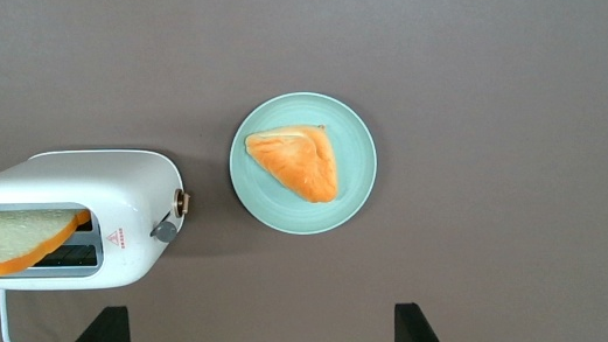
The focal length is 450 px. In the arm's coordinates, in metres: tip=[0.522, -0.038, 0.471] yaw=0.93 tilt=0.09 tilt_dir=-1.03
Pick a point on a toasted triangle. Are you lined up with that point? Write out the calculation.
Toasted triangle: pixel (295, 154)
Going straight down, the gripper lands at: (300, 113)
Error right in the picture ≈ -0.005 m
Error up in the picture ≈ -0.047 m
Picture right, in the arm's axes = (cos(yaw), sin(yaw)) = (cos(0.93), sin(0.93)) = (0.598, 0.802)
Picture up, in the arm's axes = (-sin(yaw), cos(yaw)) = (-0.802, 0.598)
Move = error right * picture right + error up * picture up = -0.005 * (0.598, 0.802) + (-0.047) * (-0.802, 0.598) = (0.035, -0.032) m
Target = tip + move = (0.522, -0.038) + (0.035, -0.032) = (0.557, -0.070) m
Distance to move = sqrt(0.035^2 + (-0.032)^2) = 0.047 m
Lined up (within 0.02 m)? 0.047 >= 0.02, so no
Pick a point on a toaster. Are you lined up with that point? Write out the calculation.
Toaster: pixel (130, 189)
Going straight down, the gripper lands at: (300, 113)
Error right in the picture ≈ -0.186 m
Error up in the picture ≈ -0.062 m
Picture right, in the arm's axes = (cos(yaw), sin(yaw)) = (cos(0.93), sin(0.93)) = (0.598, 0.802)
Picture up, in the arm's axes = (-sin(yaw), cos(yaw)) = (-0.802, 0.598)
Move = error right * picture right + error up * picture up = -0.186 * (0.598, 0.802) + (-0.062) * (-0.802, 0.598) = (-0.062, -0.186) m
Target = tip + move = (0.522, -0.038) + (-0.062, -0.186) = (0.460, -0.224) m
Distance to move = sqrt((-0.062)^2 + (-0.186)^2) = 0.196 m
Lined up (within 0.02 m)? 0.196 >= 0.02, so no
